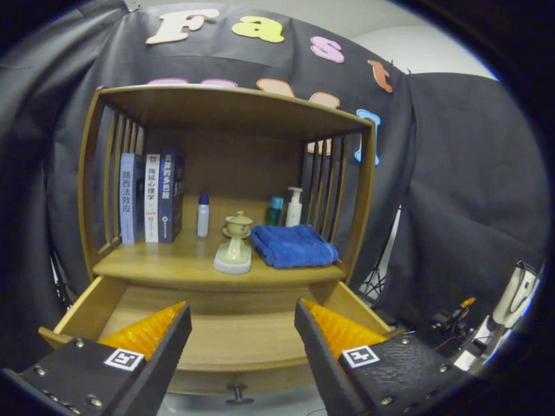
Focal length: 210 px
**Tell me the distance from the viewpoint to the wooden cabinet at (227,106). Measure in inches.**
16.3 in

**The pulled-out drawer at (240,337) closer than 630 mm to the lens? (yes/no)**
Yes

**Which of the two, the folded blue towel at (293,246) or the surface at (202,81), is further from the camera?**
The surface at (202,81)

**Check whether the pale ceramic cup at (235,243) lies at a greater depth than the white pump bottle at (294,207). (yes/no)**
No

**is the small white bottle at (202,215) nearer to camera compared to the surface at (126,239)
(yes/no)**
No

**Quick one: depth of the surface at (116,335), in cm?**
6.6 cm

